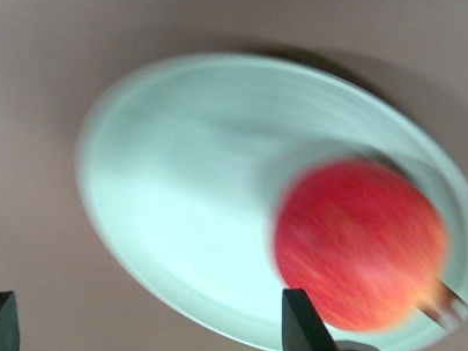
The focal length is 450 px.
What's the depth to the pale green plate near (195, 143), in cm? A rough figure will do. 27 cm
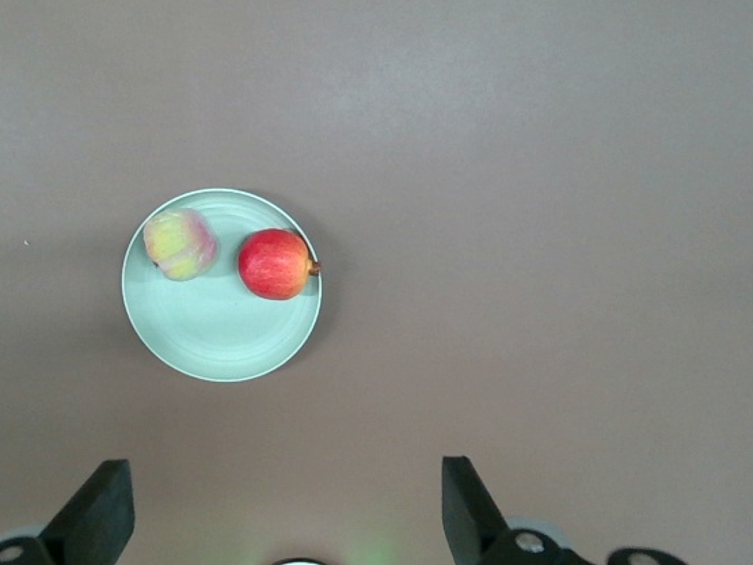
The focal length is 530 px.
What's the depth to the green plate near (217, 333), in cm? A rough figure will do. 62 cm
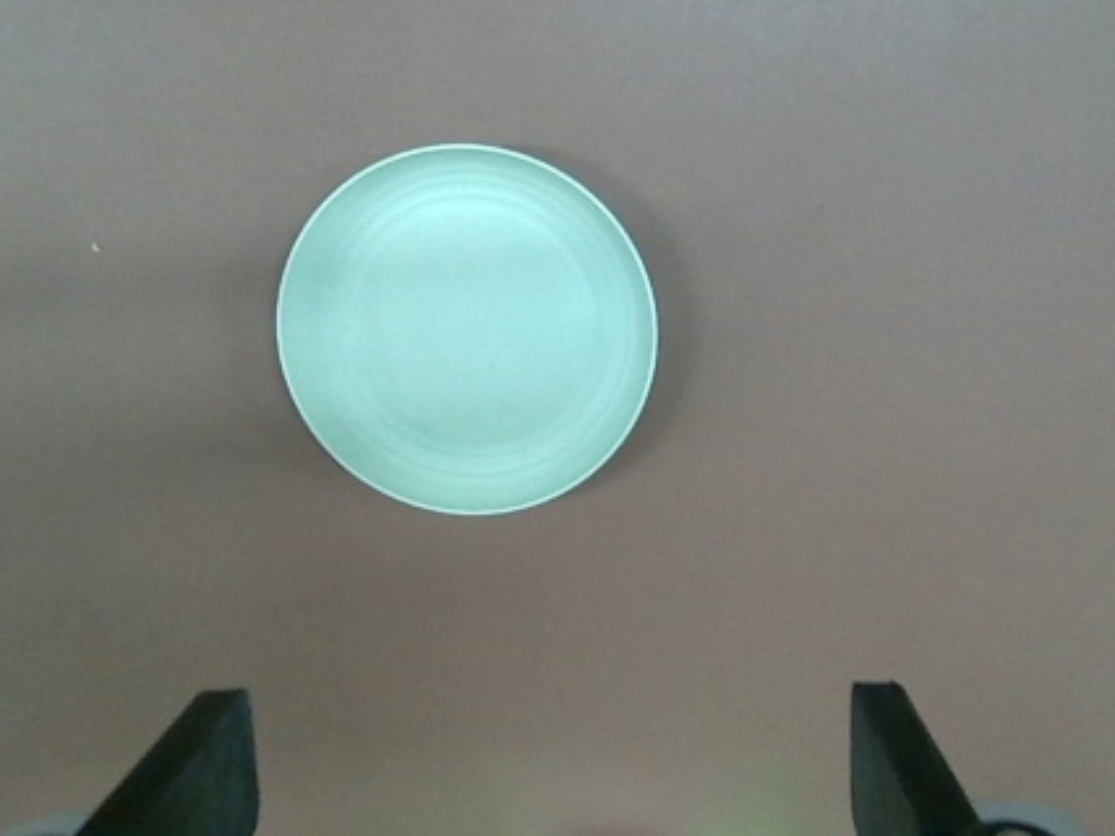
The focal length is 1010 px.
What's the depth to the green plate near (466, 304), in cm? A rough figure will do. 61 cm
